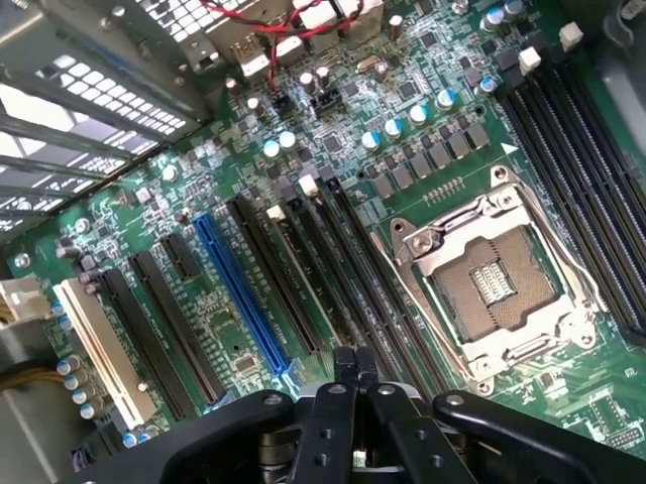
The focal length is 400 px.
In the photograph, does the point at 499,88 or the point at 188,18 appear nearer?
the point at 188,18

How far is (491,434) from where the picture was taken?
0.301 ft

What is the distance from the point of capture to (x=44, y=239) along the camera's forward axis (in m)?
0.220

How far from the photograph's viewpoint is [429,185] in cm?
20.0

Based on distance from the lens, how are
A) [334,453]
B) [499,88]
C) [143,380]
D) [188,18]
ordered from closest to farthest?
[334,453] < [188,18] < [499,88] < [143,380]

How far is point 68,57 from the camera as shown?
0.382 ft

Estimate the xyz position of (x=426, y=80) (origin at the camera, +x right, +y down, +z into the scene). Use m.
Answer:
(0.052, -0.083, 0.197)

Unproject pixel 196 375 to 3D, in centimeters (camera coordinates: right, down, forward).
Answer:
(-6.6, 6.7, 20.6)

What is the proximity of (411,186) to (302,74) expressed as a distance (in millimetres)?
80

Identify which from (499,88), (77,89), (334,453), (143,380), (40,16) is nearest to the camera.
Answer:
(334,453)

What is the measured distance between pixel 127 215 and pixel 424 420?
18.9 cm

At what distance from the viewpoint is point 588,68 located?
0.190m

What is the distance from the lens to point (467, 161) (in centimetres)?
19.8

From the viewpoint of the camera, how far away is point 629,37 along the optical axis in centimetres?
16.9

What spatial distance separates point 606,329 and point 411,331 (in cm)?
9.6

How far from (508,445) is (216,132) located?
0.187 meters

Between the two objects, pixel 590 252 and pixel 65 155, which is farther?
pixel 590 252

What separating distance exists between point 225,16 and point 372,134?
0.083 m

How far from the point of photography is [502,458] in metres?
0.091

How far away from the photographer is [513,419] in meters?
0.092

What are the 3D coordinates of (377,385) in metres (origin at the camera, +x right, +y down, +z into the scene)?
(0.016, 0.042, 0.119)

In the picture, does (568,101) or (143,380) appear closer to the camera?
(568,101)

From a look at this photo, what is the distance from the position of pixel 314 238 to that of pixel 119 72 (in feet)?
0.358
